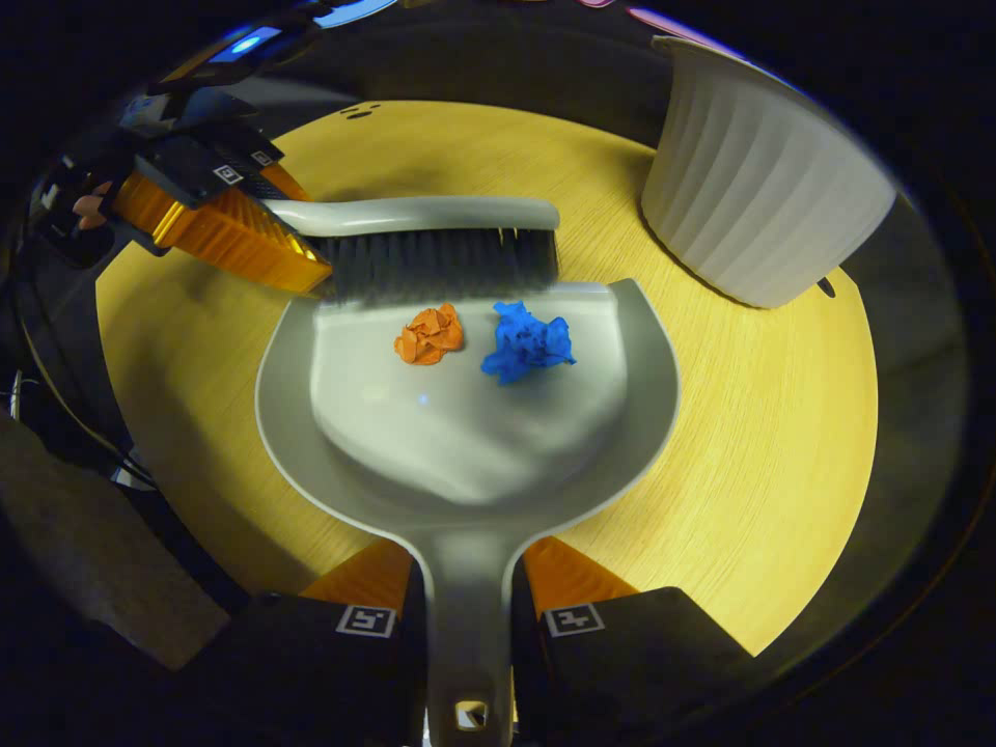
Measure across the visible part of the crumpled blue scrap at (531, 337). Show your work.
True size ≈ 4.3 cm
Edge pixels: (496, 345), (569, 330)
Size in pixels = √((569 − 496)² + (345 − 330)²) = 75 px
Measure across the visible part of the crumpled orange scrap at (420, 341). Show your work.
True size ≈ 4.1 cm
Edge pixels: (399, 354), (458, 320)
Size in pixels = √((458 − 399)² + (354 − 320)²) = 68 px
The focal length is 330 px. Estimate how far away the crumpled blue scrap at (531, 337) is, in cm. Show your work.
Distance = focal length × true size / size in pixels = 330 × 4.3 / 75 = 18.9 cm
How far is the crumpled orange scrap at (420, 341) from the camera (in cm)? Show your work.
Distance = focal length × true size / size in pixels = 330 × 4.1 / 68 = 19.9 cm
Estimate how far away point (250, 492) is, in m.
0.18
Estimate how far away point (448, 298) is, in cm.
19.9
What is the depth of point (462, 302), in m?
0.20
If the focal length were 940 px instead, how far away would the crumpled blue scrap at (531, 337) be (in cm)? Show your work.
Distance = focal length × true size / size in pixels = 940 × 4.3 / 75 = 53.9 cm
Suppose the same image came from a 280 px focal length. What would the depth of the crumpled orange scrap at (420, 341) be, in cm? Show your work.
Distance = focal length × true size / size in pixels = 280 × 4.1 / 68 = 16.9 cm
